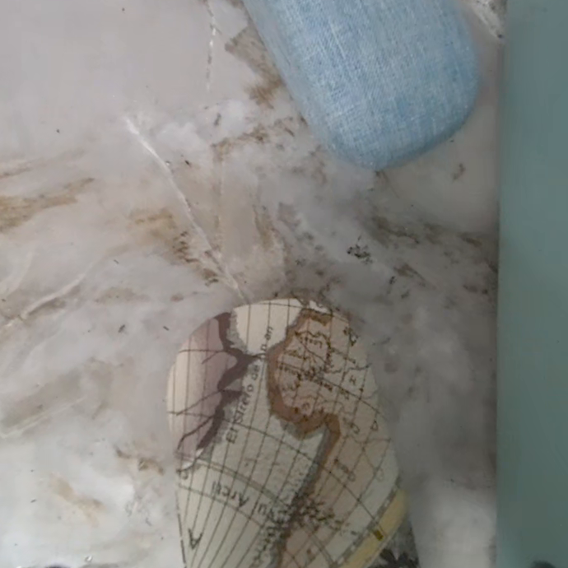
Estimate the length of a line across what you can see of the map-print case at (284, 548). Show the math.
Actual span ≈ 5.9 cm
Edges: (184, 563), (409, 531)
Span in pixels = √((409 - 184)² + (563 - 531)²) = 227 px
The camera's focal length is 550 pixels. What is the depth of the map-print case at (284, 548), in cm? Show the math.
Depth = focal length · actual span / span in pixels = 550 · 5.9 / 227 = 14.3 cm
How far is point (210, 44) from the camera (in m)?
0.20
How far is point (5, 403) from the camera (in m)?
0.17
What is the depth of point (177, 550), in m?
0.17
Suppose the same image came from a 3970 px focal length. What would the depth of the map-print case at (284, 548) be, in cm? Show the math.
Depth = focal length · actual span / span in pixels = 3970 · 5.9 / 227 = 103.2 cm
